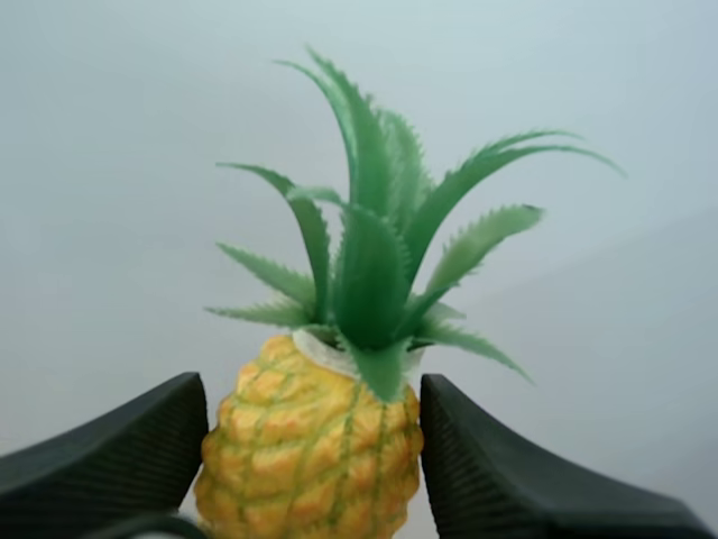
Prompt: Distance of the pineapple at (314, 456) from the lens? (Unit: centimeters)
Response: The depth is 9 cm.

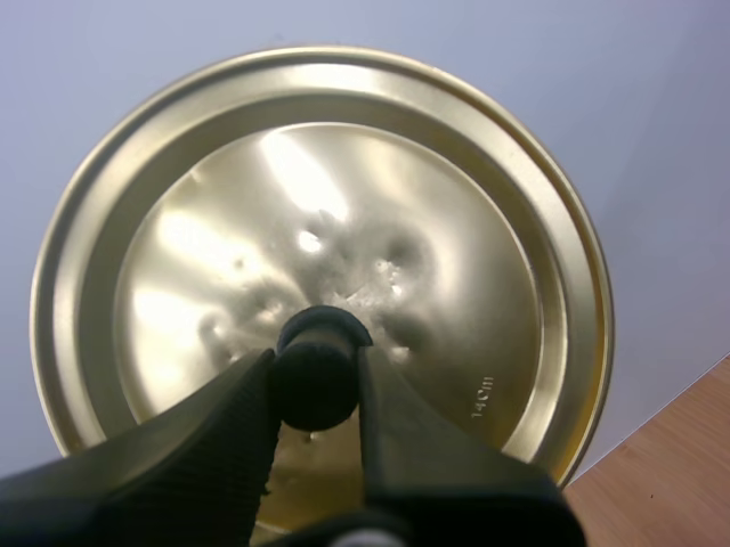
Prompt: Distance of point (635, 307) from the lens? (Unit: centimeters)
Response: The depth is 41 cm.

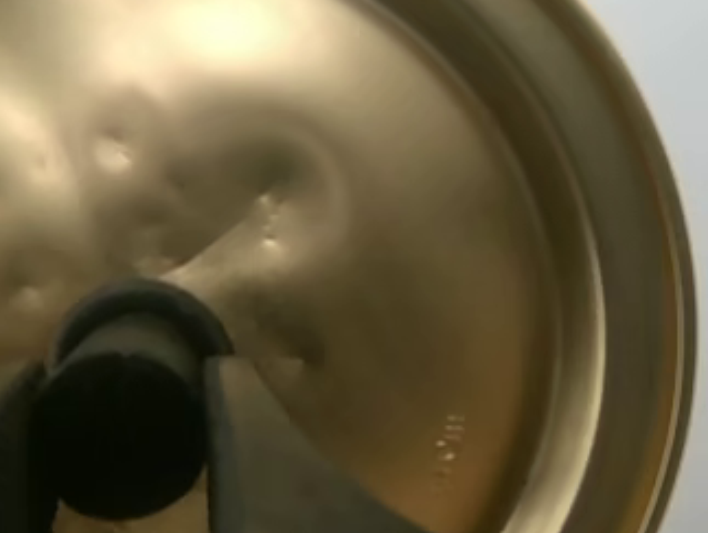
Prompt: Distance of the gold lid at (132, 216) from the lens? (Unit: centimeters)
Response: The depth is 15 cm.

